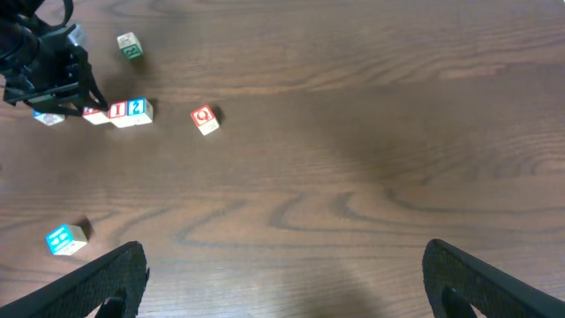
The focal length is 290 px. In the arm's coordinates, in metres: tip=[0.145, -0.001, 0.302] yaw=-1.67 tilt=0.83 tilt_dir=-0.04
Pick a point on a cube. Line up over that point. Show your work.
Cube: pixel (65, 239)
Spot straight below the gripper: (294, 274)
Gap right in the picture: about -0.310 m
Gap up in the picture: about 0.039 m
Picture right, in the arm's axes = (cos(yaw), sin(yaw)) = (cos(-1.67), sin(-1.67)) = (-0.099, -0.995)
Picture up, in the arm's axes = (-sin(yaw), cos(yaw)) = (0.995, -0.099)
Move = gap right * picture right + gap up * picture up = -0.310 * (-0.099, -0.995) + 0.039 * (0.995, -0.099) = (0.069, 0.305) m
Target = tip + move = (0.145, -0.001) + (0.069, 0.305) = (0.214, 0.304) m
Length of the move = sqrt(0.069^2 + 0.305^2) = 0.313 m
Lined up to begin with (within 0.02 m)? 0.313 >= 0.02, so no
